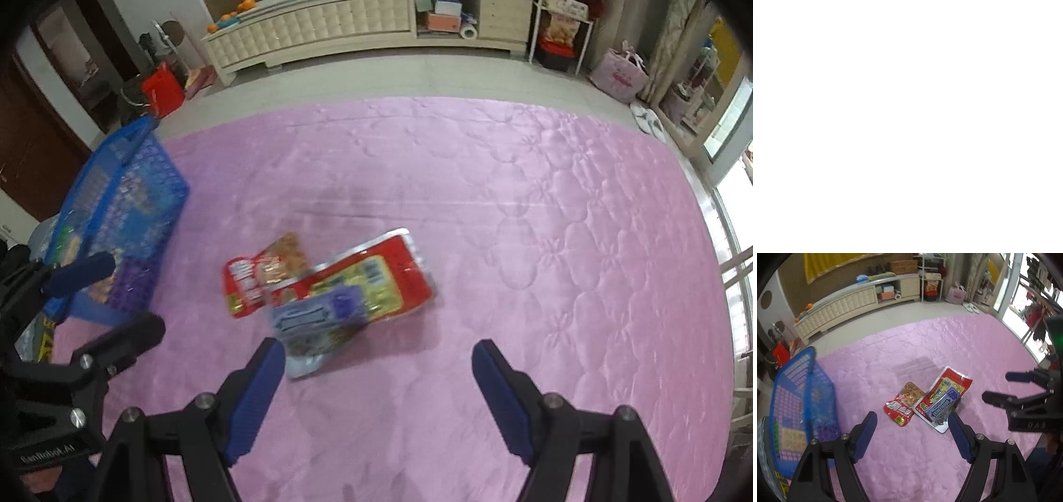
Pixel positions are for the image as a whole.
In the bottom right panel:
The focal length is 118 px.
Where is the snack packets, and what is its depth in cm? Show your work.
Location: (929, 404)
Endpoints: (928, 389), (957, 406)
Apparent size = sqrt((957 - 928)^2 + (406 - 389)^2) = 34 px
Physical size: about 7.1 cm
Depth = focal length * physical size / apparent size = 118 * 7.1 / 34 = 24.6 cm
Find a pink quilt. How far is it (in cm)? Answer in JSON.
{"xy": [929, 454], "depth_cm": 19.3}
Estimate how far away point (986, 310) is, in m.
1.261
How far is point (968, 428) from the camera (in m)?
0.081
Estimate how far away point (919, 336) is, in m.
0.346
